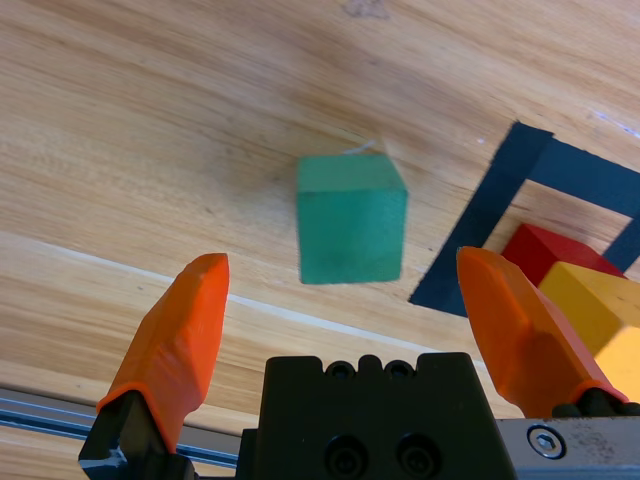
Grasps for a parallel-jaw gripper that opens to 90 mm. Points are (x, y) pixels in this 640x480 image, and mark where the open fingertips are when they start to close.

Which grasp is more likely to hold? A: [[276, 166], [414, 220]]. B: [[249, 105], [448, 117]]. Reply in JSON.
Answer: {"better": "A", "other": "misses"}

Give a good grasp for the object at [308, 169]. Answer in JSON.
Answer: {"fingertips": [[274, 207], [414, 204]]}

